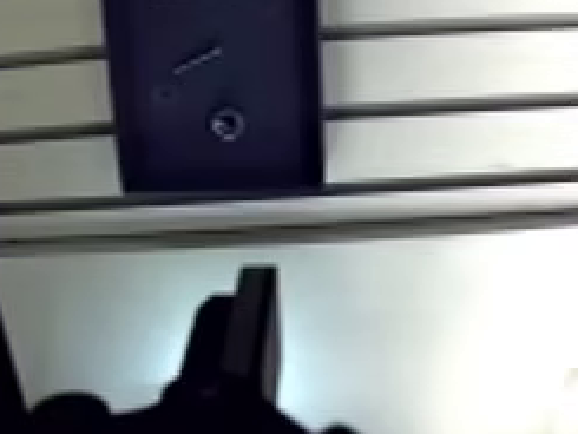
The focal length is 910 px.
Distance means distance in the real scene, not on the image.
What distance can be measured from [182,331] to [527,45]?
0.29 m

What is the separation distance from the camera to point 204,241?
58.6 cm

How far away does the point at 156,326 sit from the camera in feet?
2.00

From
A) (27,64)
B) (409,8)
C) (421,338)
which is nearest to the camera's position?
(409,8)

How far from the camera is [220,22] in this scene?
0.53 m

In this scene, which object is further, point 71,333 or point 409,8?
point 71,333

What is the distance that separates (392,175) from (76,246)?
0.705ft

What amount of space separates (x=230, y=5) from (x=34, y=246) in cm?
21.4

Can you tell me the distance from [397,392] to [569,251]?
15.4 cm

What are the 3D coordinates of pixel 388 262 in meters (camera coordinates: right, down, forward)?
(0.063, 0.030, 0.578)

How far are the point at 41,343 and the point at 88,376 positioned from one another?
0.136 feet

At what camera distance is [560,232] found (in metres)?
0.56

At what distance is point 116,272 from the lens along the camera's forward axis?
596 mm

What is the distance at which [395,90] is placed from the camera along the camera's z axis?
546 mm

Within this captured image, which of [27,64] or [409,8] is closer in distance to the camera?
[409,8]

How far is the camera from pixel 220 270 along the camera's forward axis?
1.943 ft

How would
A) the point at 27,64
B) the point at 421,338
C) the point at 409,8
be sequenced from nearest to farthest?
the point at 409,8 → the point at 27,64 → the point at 421,338

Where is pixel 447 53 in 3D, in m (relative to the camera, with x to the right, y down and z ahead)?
(0.095, -0.098, 0.534)

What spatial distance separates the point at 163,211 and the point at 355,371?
6.62 inches

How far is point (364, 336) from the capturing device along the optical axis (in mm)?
600

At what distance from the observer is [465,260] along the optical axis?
1.883 feet

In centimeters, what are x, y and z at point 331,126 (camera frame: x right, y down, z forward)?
(2.6, -5.6, 55.8)
